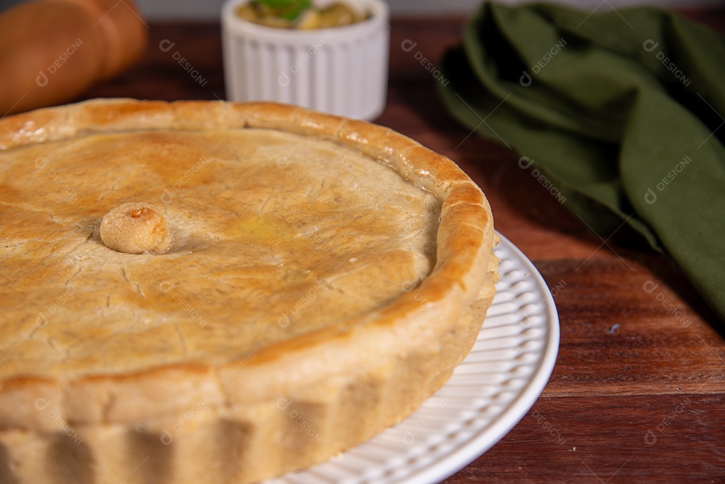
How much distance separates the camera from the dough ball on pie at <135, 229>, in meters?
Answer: Estimated at 0.371 m.
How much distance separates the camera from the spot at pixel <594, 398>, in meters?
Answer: Estimated at 0.393 m.
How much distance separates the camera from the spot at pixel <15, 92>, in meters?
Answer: Estimated at 0.543 m.
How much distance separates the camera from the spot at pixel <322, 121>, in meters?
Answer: Estimated at 0.452 m.
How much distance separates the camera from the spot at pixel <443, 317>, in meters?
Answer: Estimated at 0.345 m.
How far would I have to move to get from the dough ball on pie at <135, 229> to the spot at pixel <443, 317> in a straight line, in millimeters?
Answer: I get 104 mm.
